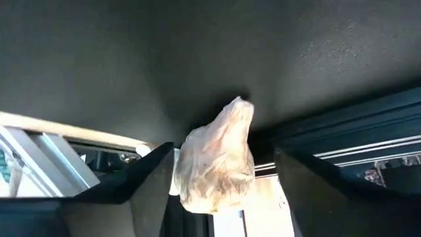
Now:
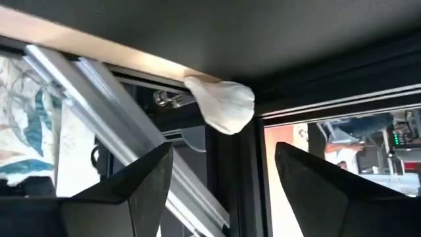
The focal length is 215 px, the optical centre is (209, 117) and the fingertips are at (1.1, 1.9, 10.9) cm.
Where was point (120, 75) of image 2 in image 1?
[79, 144]
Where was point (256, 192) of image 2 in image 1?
out of view
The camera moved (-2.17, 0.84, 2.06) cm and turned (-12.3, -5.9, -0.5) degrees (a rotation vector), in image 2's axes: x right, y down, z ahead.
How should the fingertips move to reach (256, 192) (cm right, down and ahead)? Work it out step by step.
In image 1: out of view, so can't triangulate
Estimated depth ≈ 14.7 cm
Right of the camera = (x - centre x) * depth / focal length = (256 - 209) * 14.7 / 215 = 3.2 cm
Down from the camera = (y - centre y) * depth / focal length = (192 - 117) * 14.7 / 215 = 5.1 cm
Offset = (right, down, depth) - fingertips = (3.2, 5.1, 14.7) - (1.1, 1.9, 10.9) = (2.1, 3.2, 3.8) cm
Would the fingertips close on that exact spot? no
